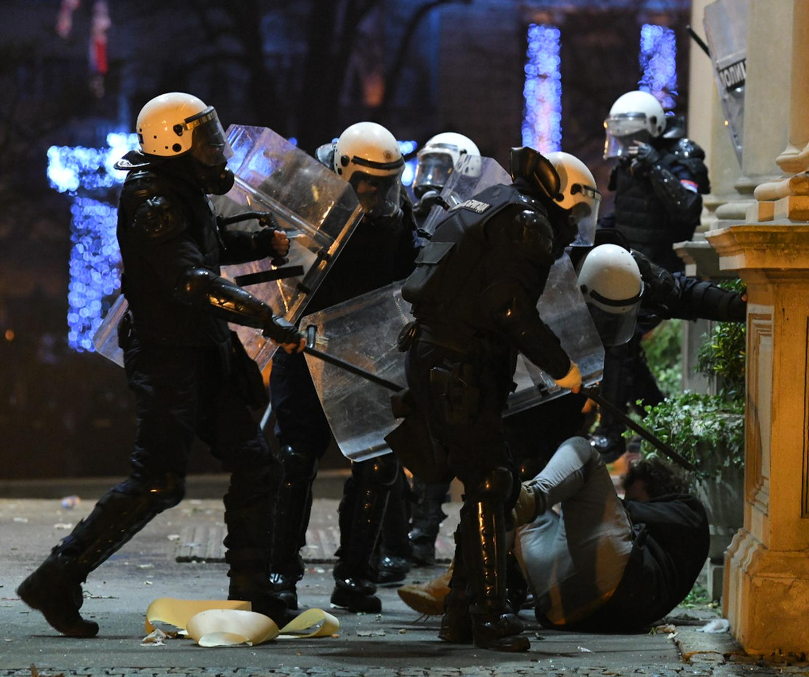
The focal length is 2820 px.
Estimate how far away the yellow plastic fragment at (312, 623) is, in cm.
1073.4
